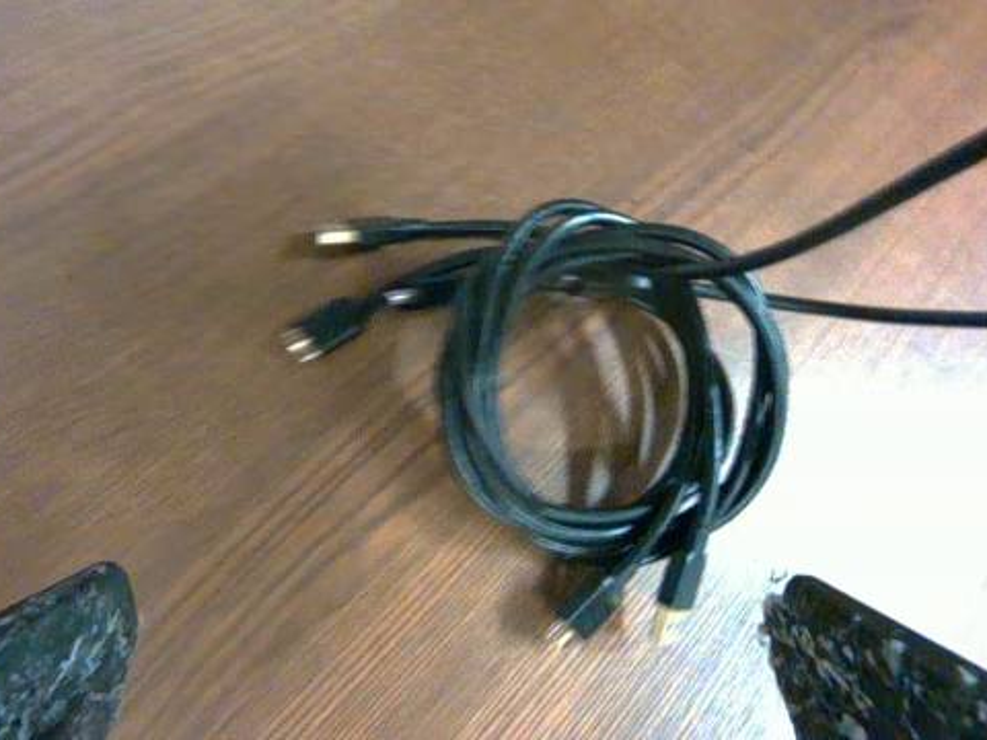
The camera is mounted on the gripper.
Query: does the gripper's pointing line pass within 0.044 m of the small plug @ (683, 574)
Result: no
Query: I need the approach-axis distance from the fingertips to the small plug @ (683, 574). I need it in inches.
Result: approx. 3.6 in
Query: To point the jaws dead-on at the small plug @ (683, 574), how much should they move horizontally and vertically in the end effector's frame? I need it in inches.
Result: right by 2.7 in / down by 3.1 in
